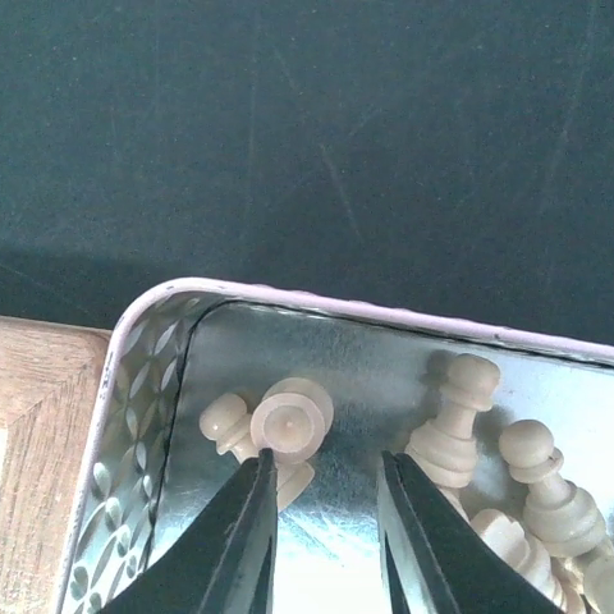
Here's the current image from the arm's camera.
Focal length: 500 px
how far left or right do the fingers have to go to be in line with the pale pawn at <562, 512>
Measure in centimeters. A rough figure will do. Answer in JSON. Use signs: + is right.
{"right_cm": 5}
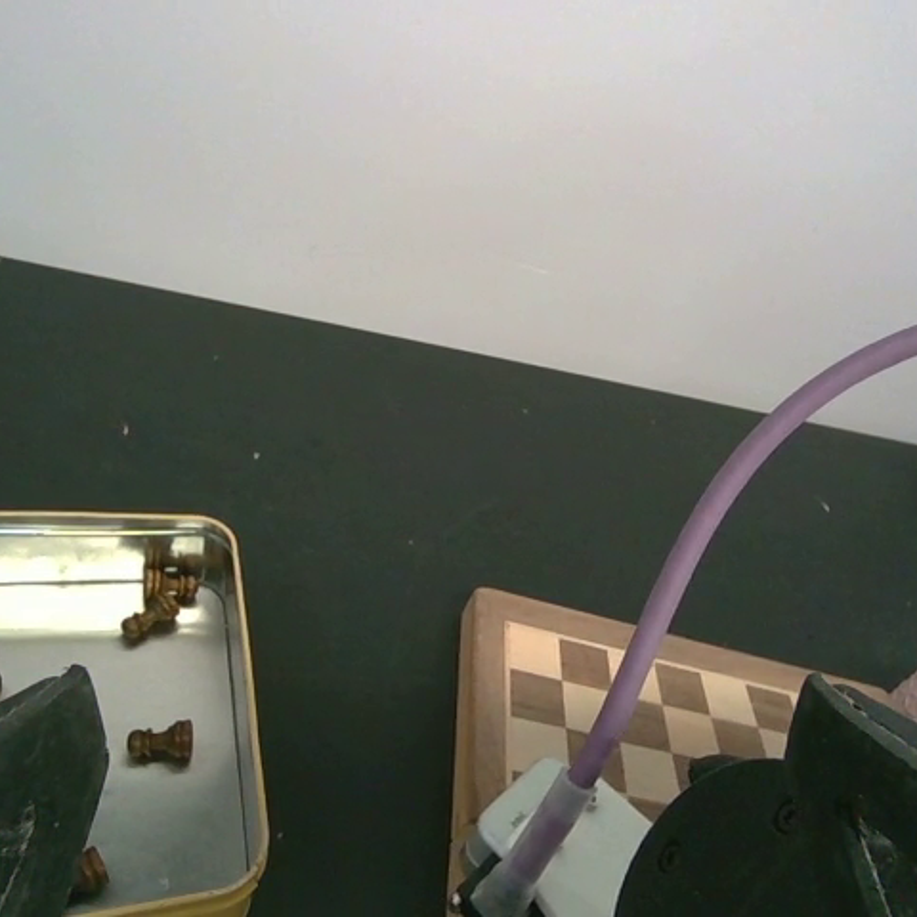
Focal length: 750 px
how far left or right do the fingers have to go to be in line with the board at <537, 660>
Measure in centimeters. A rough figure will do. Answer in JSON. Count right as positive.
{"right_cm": 5}
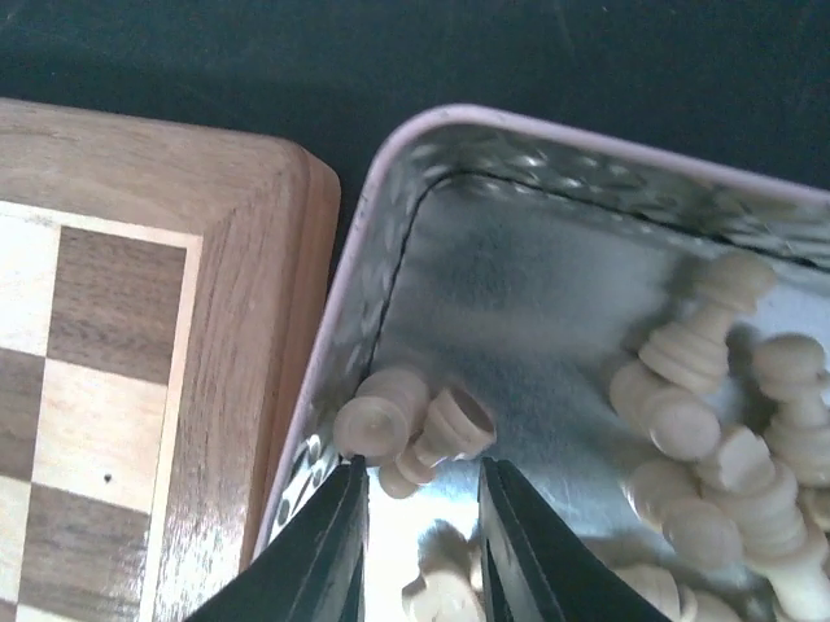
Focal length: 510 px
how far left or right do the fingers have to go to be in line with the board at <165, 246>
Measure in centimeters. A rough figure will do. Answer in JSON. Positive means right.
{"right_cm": -5}
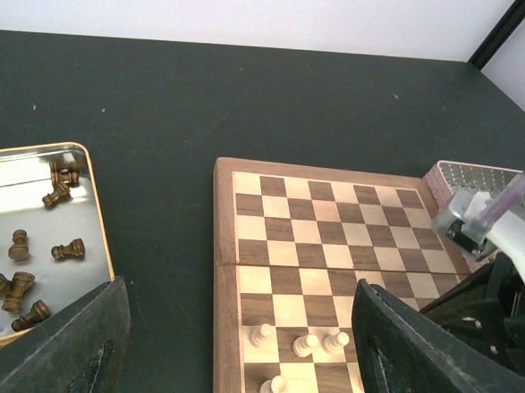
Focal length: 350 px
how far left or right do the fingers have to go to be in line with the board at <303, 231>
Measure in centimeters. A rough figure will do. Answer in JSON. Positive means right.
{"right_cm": 6}
